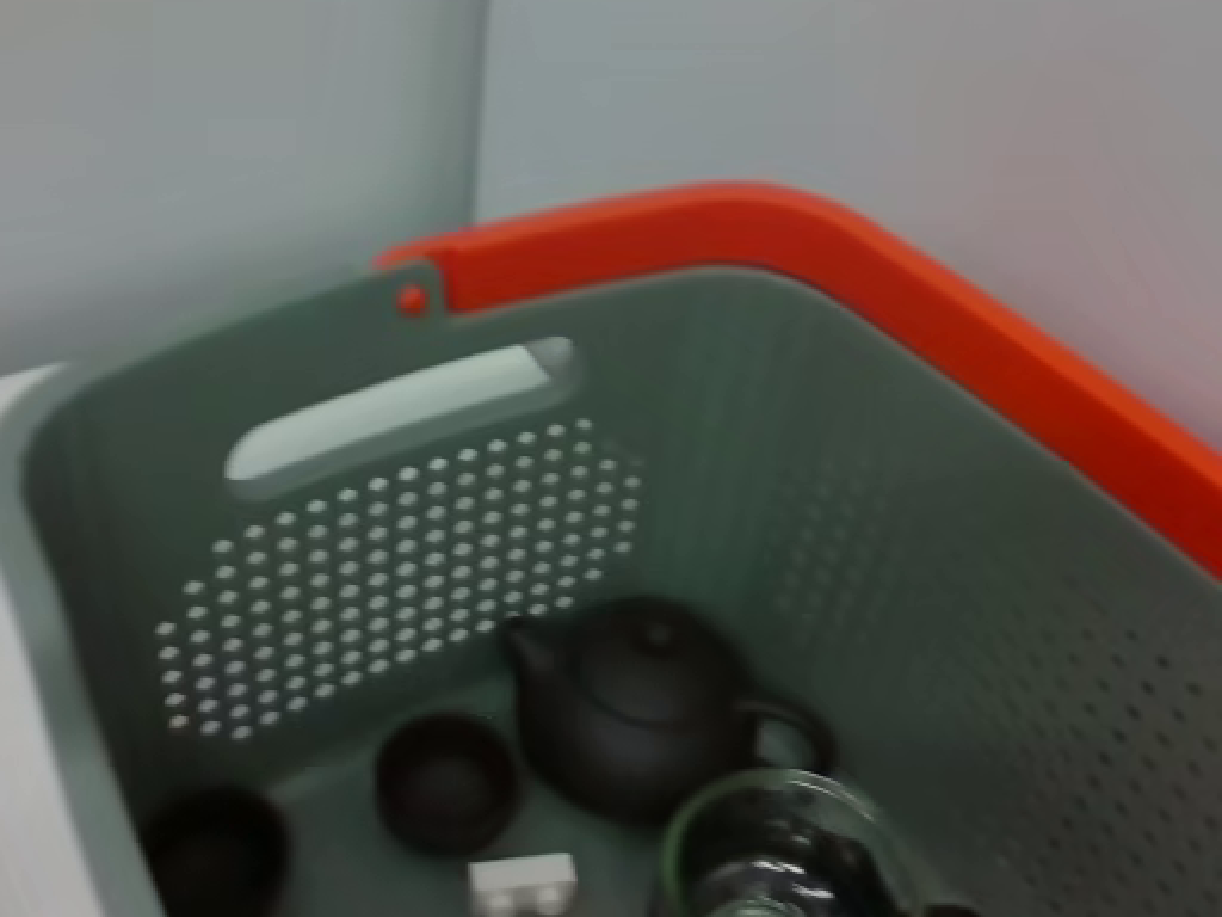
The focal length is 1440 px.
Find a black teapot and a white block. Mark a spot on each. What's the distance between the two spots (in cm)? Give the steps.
Black teapot: pixel (645, 710), depth ≈ 46.0 cm
White block: pixel (521, 882), depth ≈ 44.6 cm
Gap across the image ≈ 6.4 cm
Depth gap = 46.0 - 44.6 = 1.4 cm
Distance = sqrt(gap across the image^2 + depth gap^2) = sqrt(6.4^2 + 1.4^2) = 6.6 cm
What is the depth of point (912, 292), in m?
0.398
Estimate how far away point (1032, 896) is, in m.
0.431
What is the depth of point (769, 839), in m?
0.448
